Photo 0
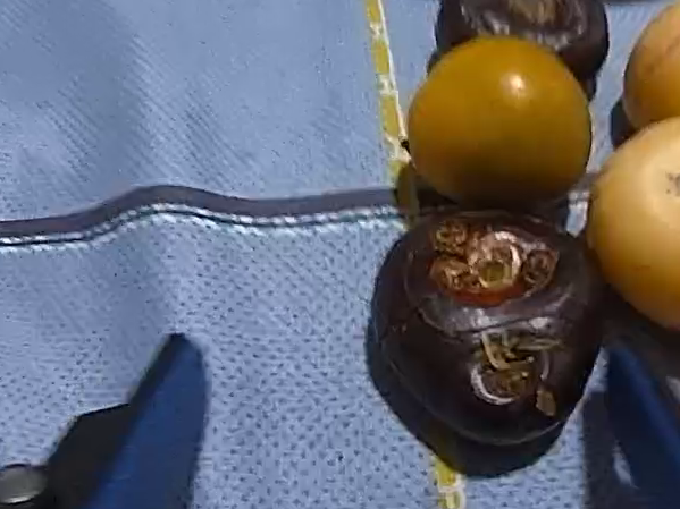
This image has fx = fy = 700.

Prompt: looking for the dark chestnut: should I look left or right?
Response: right

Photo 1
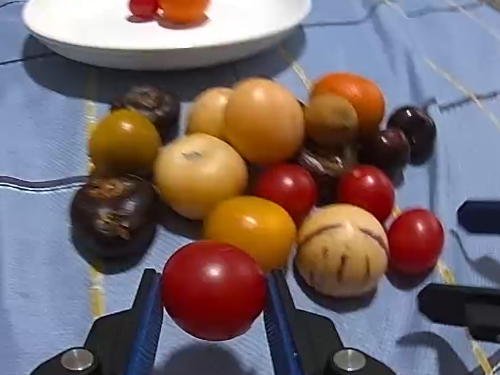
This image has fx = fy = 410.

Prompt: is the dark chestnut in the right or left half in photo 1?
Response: left

